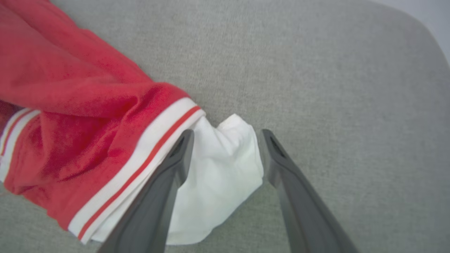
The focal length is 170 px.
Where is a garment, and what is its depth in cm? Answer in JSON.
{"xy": [89, 136], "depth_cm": 11.8}
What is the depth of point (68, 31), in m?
0.155
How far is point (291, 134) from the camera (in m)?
0.146
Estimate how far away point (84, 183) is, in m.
0.120
